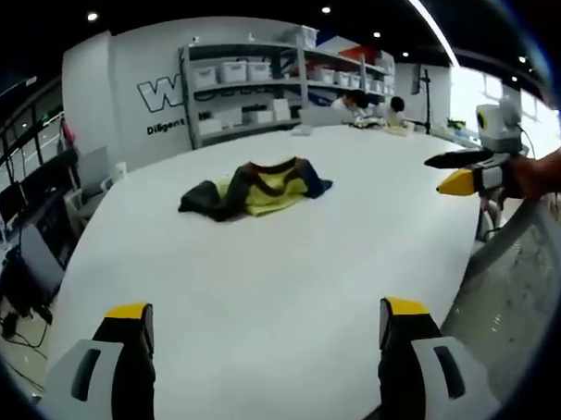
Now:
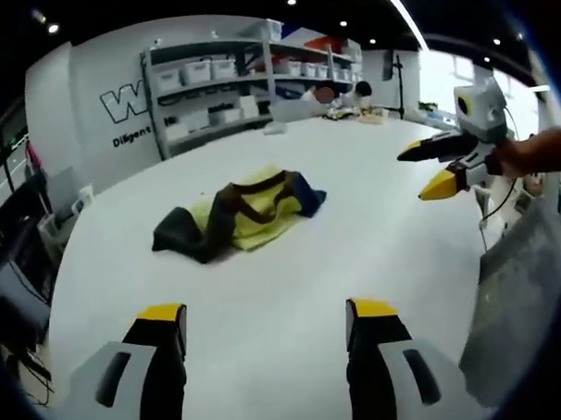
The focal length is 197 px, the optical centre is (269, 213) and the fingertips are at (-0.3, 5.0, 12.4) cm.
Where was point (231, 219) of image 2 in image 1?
[247, 189]
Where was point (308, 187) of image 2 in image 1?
[315, 174]
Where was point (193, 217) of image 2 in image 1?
[217, 188]
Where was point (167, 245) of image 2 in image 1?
[191, 207]
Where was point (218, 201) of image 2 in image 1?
[238, 173]
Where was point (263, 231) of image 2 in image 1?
[272, 203]
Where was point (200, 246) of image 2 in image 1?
[218, 207]
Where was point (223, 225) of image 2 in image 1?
[239, 192]
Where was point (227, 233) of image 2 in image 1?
[241, 199]
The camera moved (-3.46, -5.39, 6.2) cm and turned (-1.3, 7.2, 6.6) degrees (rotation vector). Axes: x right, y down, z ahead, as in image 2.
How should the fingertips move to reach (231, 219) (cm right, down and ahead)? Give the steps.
Match in image 1: (247, 189)
Lens distortion: small
Without the rotation = (247, 189) rotated by (1.3, -7.2, -6.6) degrees = (218, 188)
Shift in y = 188 − 219 = -31 px
Pixels from centre = 188 − 213 = -25 px
Depth = (focal length × move down − pixels from centre × move ahead) ÷ shift = (197 × (-5.39) − (-25) × 6.2) ÷ (-31) = (-1061.83 − (-155)) ÷ (-31) = -906.83 ÷ (-31) = 29.3 cm
Right of the camera = (x − centre x) × depth ÷ focal length = (231 − 269) × 29.3 ÷ 197 = -5.7 cm
Down from the camera = (y − centre y) × depth ÷ focal length = (219 − 213) × 29.3 ÷ 197 = 0.9 cm
Offset = (right, down, depth) − fingertips = (-5.7, 0.9, 29.3) − (-0.3, 5.0, 12.4) = (-5.4, -4.1, 16.9) cm
Between the fingers? no
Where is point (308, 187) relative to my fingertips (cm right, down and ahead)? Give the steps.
Match in image 1: (315, 174)
Lens distortion: small
Without the rotation = (315, 174) rotated by (1.3, -7.2, -6.6) degrees = (285, 167)
Shift in x = 285 − 308 = -23 px
Pixels from centre = 285 − 269 = 16 px
Depth = (focal length × move right − pixels from centre × move ahead) ÷ shift = (197 × (-3.46) − 16 × 6.2) ÷ (-23) = (-681.62 − 99.2) ÷ (-23) = -780.82 ÷ (-23) = 33.9 cm
Right of the camera ≈ 6.9 cm
Down from the camera ≈ -4.6 cm
Offset = (right, down, depth) − fingertips = (6.9, -4.6, 33.9) − (-0.3, 5.0, 12.4) = (7.2, -9.6, 21.5) cm
Between the fingers? no
